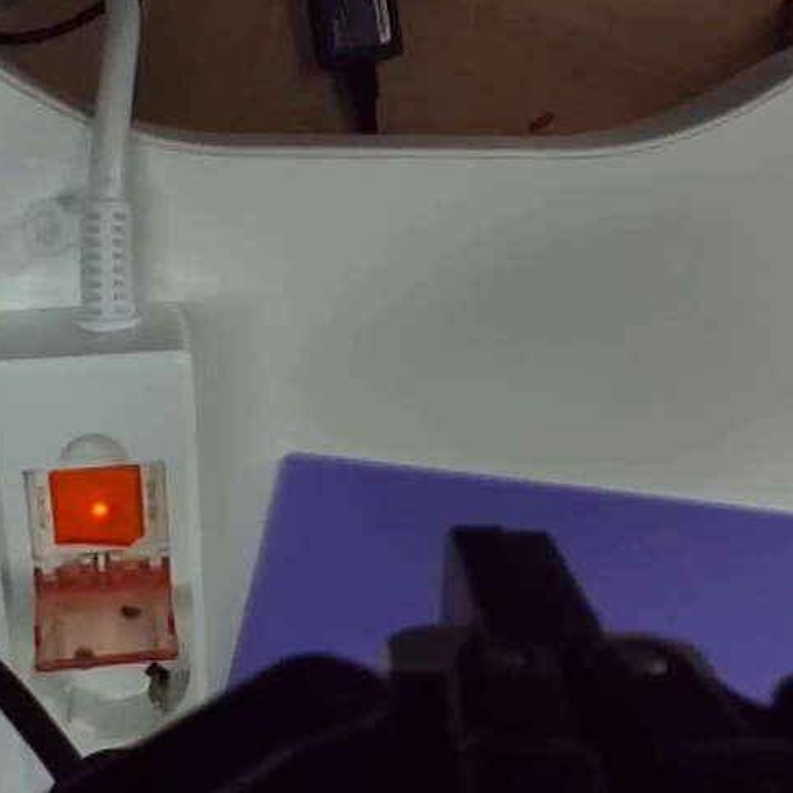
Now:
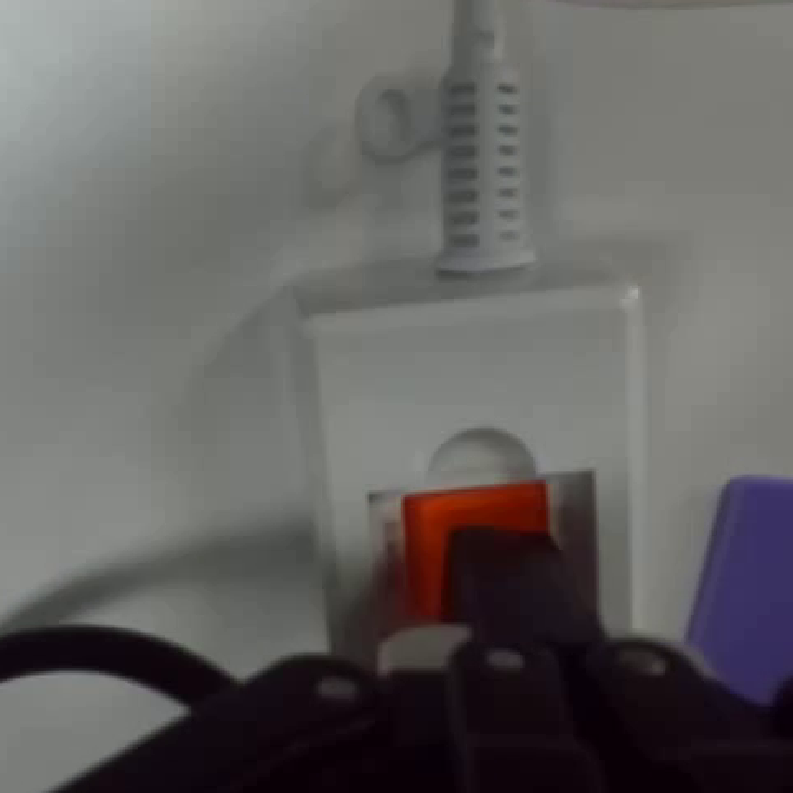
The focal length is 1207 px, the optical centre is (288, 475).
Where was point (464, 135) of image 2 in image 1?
[91, 246]
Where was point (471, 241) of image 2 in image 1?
[96, 312]
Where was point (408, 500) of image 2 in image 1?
[51, 474]
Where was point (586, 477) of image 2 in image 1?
[161, 465]
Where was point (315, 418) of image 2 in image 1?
out of view
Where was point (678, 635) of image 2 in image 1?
[255, 556]
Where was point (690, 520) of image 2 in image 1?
[261, 482]
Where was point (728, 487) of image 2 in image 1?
[283, 459]
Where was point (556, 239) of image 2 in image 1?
[167, 298]
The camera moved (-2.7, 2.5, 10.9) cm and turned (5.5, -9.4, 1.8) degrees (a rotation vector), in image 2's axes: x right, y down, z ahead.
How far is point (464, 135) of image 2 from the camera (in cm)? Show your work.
Same point in image 1: (91, 246)
Lens distortion: small
With the camera's turn undone = (91, 246) rotated by (-5.5, 9.4, -1.8) degrees = (287, 370)
Disparity in y = 370 - 135 = 235 px
Pixels from centre = 370 - 475 = -105 px
Depth = (focal length · move down - pixels from centre · move ahead) / disparity = (1207 · 2.5 - (-105) · 10.9) / 235 = (3017.5 - (-1144.5)) / 235 = 4162 / 235 = 17.7 cm
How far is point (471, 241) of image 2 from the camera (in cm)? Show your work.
Same point in image 1: (96, 312)
Lens distortion: small
With the camera's turn undone = (96, 312) rotated by (-5.5, 9.4, -1.8) degrees = (293, 433)
Disparity in y = 433 - 241 = 192 px
Pixels from centre = 433 - 475 = -42 px
Depth = (focal length · move down - pixels from centre · move ahead) / disparity = (1207 · 2.5 - (-42) · 10.9) / 192 = (3017.5 - (-457.8)) / 192 = 3475.3 / 192 = 18.1 cm
